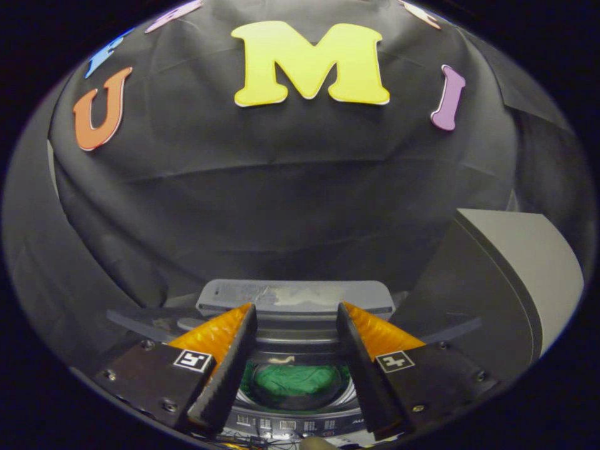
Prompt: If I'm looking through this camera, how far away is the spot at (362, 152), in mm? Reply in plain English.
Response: That's 454 millimetres.

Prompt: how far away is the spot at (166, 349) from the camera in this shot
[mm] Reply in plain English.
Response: About 60 millimetres from the camera.

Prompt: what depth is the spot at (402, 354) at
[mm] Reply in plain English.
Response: Around 65 millimetres.

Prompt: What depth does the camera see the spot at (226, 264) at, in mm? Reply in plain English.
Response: 641 millimetres, roughly.

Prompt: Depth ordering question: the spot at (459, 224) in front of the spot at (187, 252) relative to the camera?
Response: Yes.

